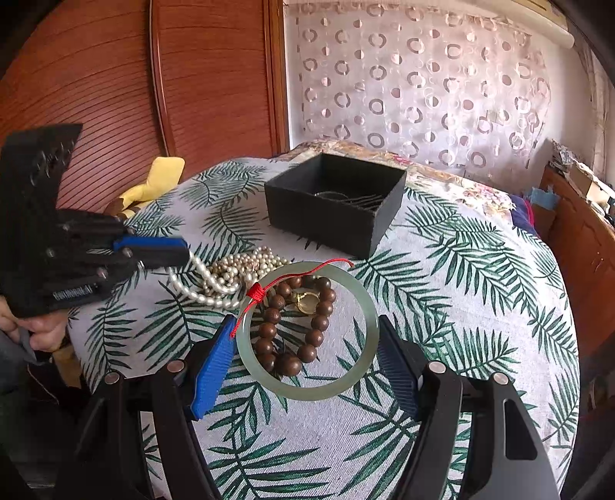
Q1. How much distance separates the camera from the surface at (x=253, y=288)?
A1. About 12.0 centimetres.

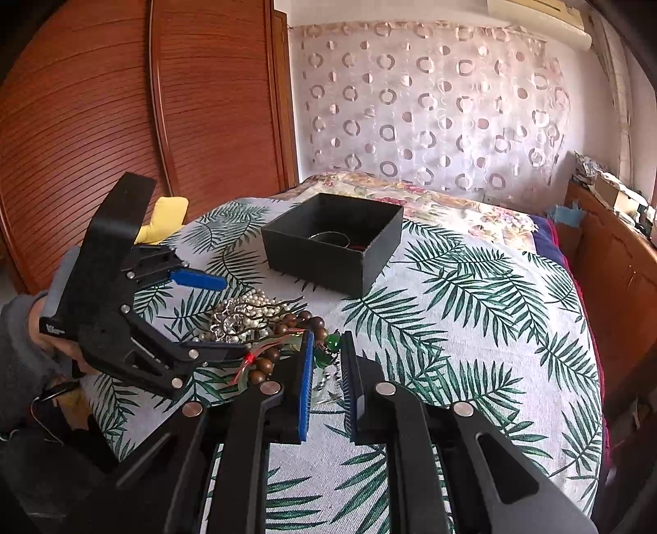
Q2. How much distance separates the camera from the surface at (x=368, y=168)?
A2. About 206.8 centimetres.

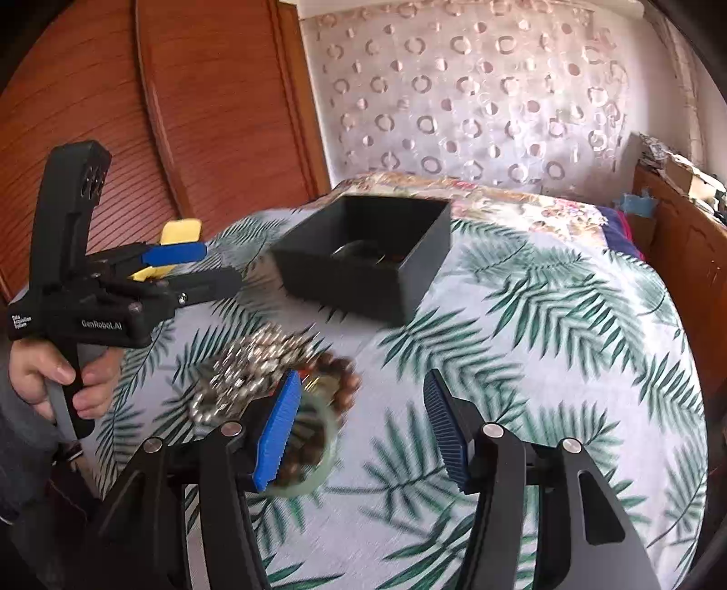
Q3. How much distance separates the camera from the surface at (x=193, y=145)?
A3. About 73.1 centimetres.

